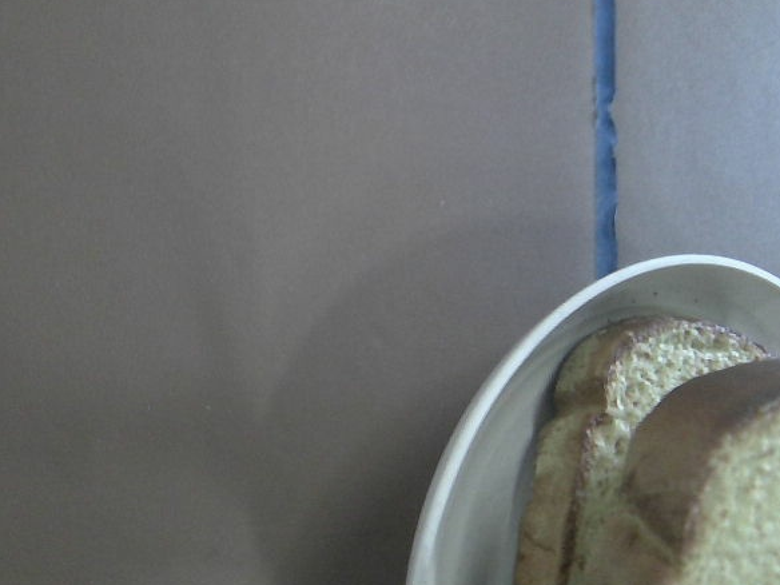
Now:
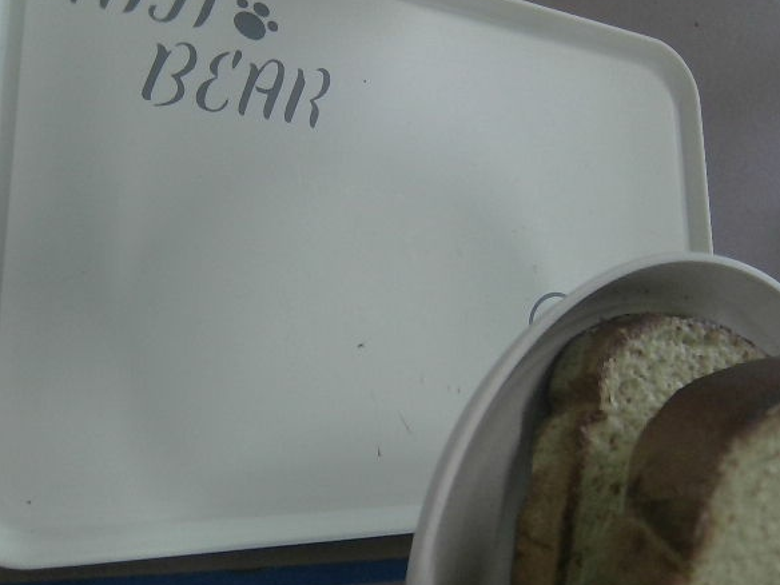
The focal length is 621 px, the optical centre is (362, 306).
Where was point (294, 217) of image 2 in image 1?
out of view
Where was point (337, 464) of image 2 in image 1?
out of view
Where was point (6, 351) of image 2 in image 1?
out of view
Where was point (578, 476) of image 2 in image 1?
moved
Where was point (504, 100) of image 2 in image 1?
out of view
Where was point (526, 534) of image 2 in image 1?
moved
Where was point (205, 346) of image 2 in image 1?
out of view
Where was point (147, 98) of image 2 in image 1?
out of view
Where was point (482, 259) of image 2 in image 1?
out of view
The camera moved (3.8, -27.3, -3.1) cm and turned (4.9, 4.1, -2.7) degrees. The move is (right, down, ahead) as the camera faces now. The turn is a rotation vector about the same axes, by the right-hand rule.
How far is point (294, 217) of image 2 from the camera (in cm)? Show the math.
Match in image 1: out of view, so can't triangulate
Depth ~ 28.1 cm
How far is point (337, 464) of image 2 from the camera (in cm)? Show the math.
Match in image 1: out of view, so can't triangulate
Depth ~ 27.1 cm
